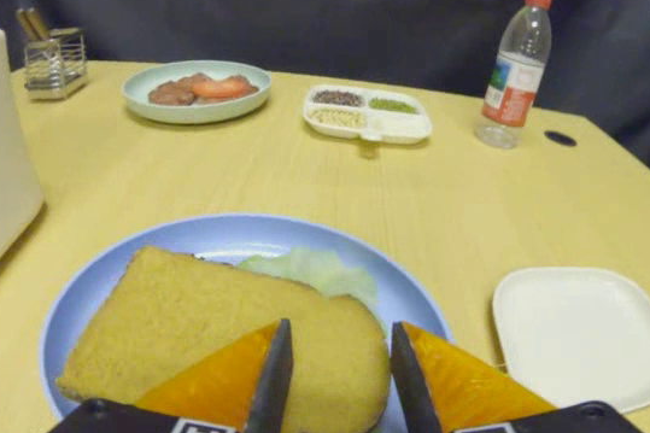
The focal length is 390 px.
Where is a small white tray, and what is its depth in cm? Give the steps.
Pixel: (388, 127)
Endpoints: (303, 106), (431, 122)
Apparent span = sqrt((431 - 303)**2 + (122 - 106)**2) = 129 px
Real span ~ 16.7 cm
Depth = focal length * real span / apparent span = 390 * 16.7 / 129 = 50.5 cm
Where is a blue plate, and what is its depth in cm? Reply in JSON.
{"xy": [228, 238], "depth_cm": 23.6}
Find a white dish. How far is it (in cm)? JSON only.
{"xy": [586, 340], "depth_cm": 19.6}
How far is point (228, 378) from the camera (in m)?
0.09
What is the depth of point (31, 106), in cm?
41.3
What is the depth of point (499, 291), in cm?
22.9
